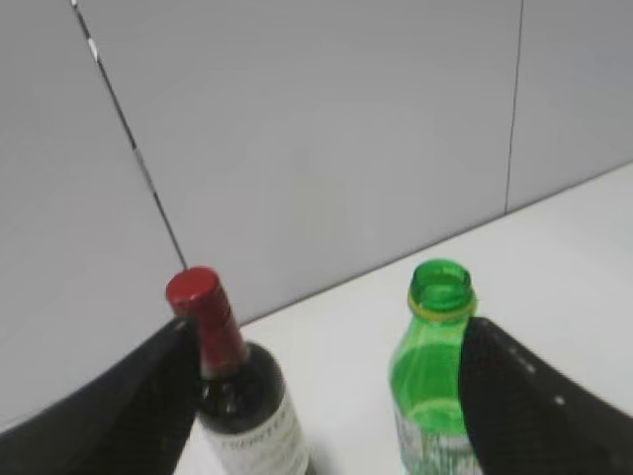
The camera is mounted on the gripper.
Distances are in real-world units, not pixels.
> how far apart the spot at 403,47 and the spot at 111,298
37.6 centimeters.
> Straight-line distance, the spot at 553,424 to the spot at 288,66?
40.0 centimeters.
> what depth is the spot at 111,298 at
48.6 centimeters.
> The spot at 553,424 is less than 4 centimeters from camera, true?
No.
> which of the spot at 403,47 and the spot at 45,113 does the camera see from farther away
The spot at 403,47.
